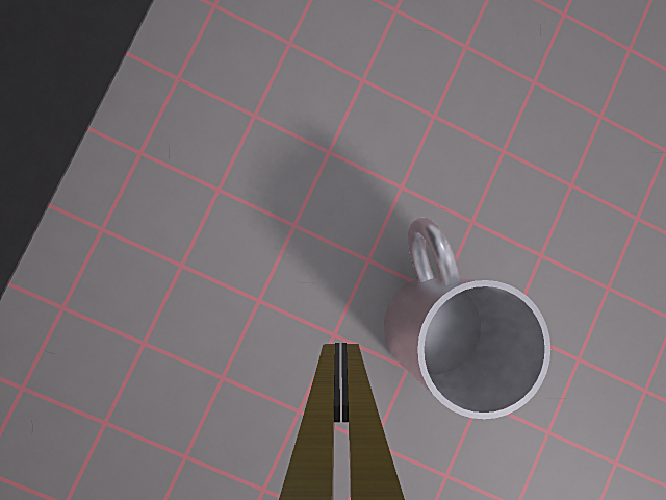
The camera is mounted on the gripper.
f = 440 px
Q1. From this vantage point, how far off is the mug near (466, 334)?
A1. 11.2 in from the camera.

Q2. What's the depth of point (465, 391) in this frame?
A2. It's roughly 9.6 in from the lens.

Q3. For this image, determine the depth of point (114, 294).
A3. Around 10.6 in.

Q4. How far away from the viewer does point (542, 196) sit?
A4. Approximately 11.7 in.

Q5. Estimate the distance from the camera to point (426, 426).
A5. I'd estimate 11.2 in.

